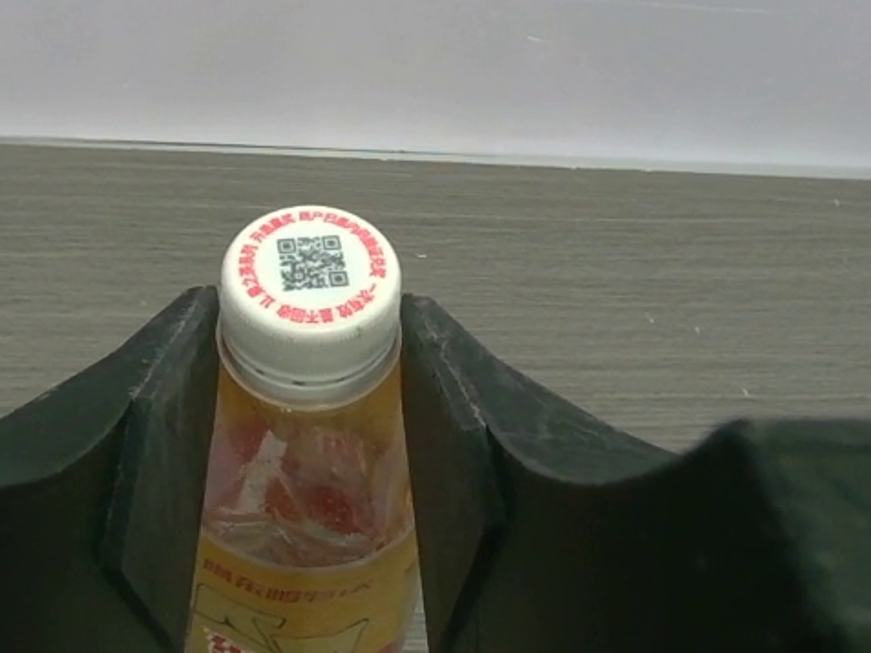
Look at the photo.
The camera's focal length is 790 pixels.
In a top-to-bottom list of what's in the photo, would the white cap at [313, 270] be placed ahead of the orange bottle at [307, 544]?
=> yes
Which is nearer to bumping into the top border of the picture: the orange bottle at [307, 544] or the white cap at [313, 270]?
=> the white cap
